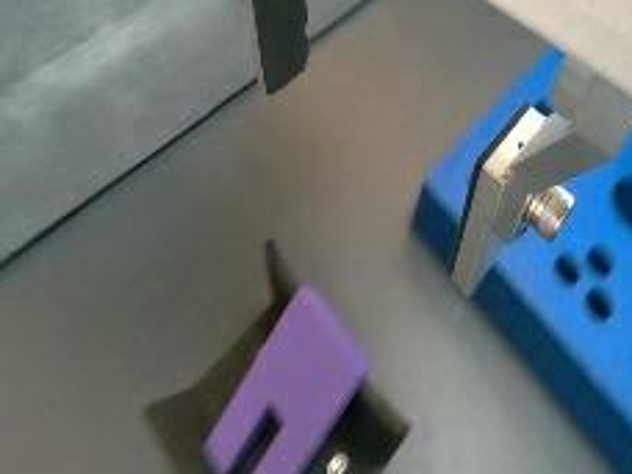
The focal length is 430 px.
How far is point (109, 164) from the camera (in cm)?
35.3
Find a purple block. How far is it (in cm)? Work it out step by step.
Pixel: (311, 364)
Endpoints: (242, 386), (325, 436)
Apparent size = sqrt((325 - 242)**2 + (436 - 386)**2) = 97 px
Actual size ~ 5.6 cm
Depth = focal length * actual size / apparent size = 430 * 5.6 / 97 = 24.8 cm
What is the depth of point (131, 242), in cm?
34.4
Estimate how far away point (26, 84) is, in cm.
32.1
